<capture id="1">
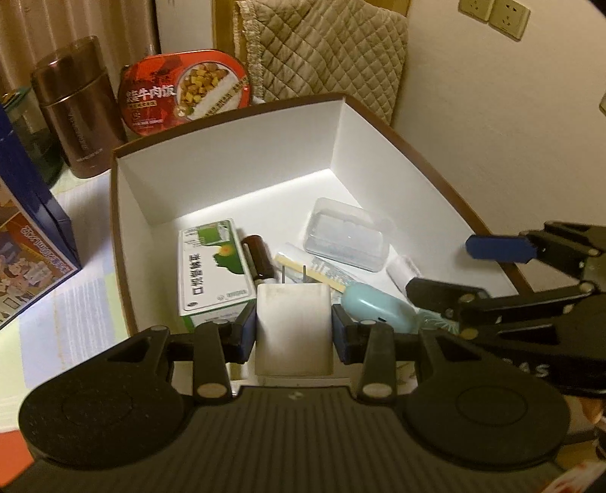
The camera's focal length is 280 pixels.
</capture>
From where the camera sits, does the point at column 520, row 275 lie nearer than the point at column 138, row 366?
No
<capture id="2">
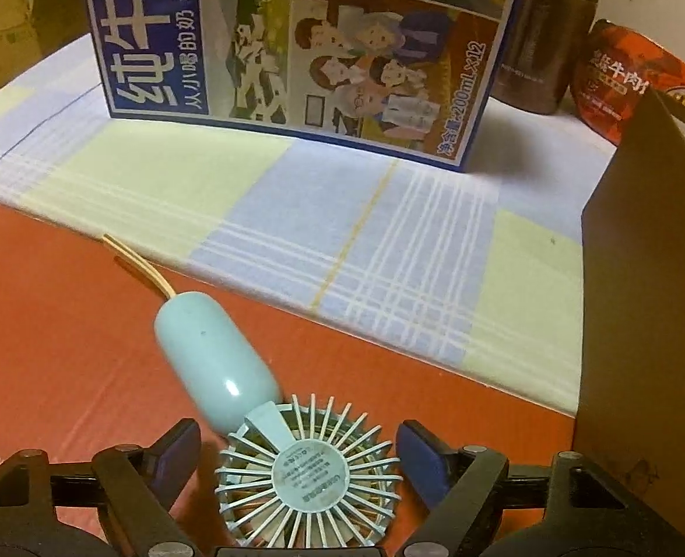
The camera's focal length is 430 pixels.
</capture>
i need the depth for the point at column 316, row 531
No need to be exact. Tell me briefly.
Maybe 4 inches.
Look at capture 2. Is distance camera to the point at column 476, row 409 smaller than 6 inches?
No
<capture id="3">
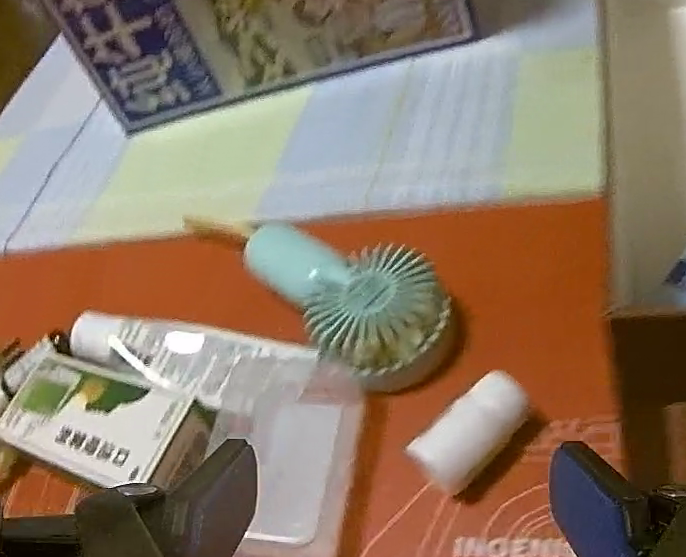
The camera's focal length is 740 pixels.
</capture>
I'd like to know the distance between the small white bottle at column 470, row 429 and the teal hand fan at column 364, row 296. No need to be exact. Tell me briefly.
Around 3 inches, point to point.
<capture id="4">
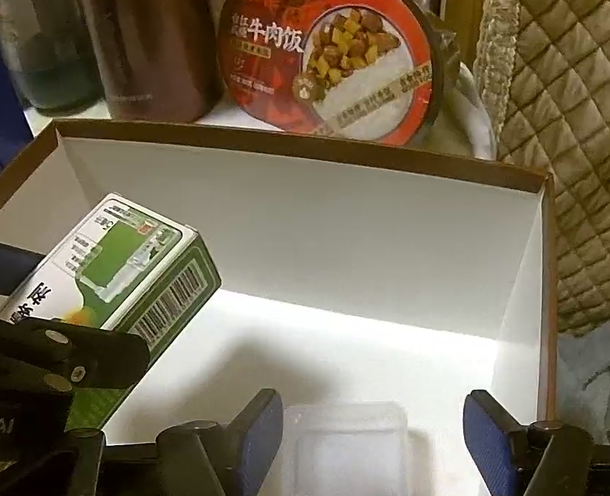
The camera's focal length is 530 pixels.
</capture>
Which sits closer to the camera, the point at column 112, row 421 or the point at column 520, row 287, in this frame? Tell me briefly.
That would be the point at column 520, row 287.
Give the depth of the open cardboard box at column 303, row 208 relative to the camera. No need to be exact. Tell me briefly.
Somewhere near 10 inches.
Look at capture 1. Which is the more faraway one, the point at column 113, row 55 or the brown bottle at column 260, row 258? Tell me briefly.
The point at column 113, row 55 is the farther one.
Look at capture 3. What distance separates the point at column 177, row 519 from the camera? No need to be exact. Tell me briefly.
The point at column 177, row 519 sits about 4 inches away.
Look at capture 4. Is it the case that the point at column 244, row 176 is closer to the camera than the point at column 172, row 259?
No
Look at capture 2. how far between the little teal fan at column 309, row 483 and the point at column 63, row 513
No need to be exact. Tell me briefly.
4 inches or so.
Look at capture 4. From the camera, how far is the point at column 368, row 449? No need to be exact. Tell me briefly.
Its depth is about 10 inches.
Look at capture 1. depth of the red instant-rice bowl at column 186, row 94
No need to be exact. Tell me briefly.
Approximately 14 inches.
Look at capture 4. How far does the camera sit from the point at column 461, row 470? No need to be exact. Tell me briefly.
9 inches, roughly.
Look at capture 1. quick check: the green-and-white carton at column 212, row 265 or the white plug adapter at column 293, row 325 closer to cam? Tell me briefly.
The white plug adapter, it seems.
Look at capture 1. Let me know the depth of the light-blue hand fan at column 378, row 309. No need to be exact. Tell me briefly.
Close to 9 inches.
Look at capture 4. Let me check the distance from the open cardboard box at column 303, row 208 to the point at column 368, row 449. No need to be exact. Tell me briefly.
Looks like 5 inches.
